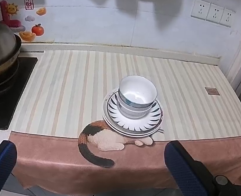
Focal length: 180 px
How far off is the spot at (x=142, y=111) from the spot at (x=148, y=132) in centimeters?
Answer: roughly 6.7 cm
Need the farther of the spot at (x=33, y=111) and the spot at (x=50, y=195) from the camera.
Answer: the spot at (x=50, y=195)
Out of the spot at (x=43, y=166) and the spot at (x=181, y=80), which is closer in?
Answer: the spot at (x=43, y=166)
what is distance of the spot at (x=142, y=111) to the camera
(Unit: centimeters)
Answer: roughly 53.2 cm
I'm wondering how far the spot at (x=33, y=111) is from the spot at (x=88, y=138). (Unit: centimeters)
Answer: roughly 21.4 cm
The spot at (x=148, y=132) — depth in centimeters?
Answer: roughly 54.1 cm
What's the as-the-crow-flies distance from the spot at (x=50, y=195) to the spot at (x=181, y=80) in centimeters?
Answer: roughly 99.0 cm
